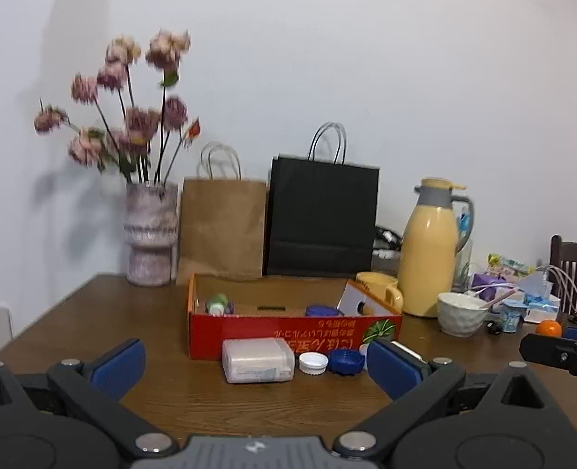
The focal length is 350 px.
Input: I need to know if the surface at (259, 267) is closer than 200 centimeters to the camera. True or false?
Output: True.
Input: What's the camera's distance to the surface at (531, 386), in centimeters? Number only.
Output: 7.2
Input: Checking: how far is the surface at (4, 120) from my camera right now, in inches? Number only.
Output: 28.6
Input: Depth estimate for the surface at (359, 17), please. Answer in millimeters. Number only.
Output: 871
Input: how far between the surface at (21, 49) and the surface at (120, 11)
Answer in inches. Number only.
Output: 13.2
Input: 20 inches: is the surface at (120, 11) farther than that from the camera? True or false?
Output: True.
